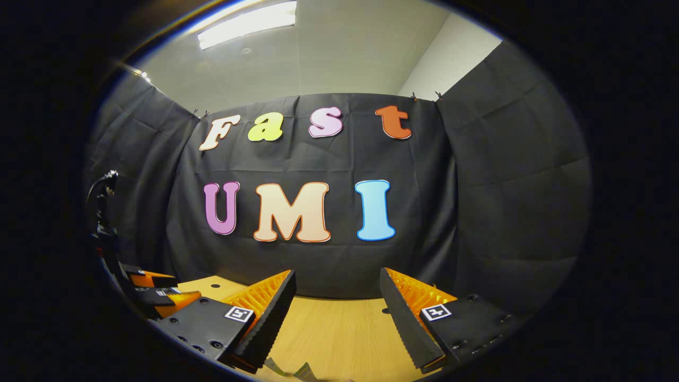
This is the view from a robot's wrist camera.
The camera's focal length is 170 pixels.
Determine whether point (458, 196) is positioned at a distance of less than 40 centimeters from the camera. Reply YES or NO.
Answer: NO.
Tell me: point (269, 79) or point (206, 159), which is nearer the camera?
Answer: Point (206, 159).
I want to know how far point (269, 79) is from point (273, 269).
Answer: About 255.7 centimeters.
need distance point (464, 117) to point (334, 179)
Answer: About 91.2 centimeters.
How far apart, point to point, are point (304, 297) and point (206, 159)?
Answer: About 111.1 centimeters.
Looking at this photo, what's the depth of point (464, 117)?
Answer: About 72.1 centimeters.
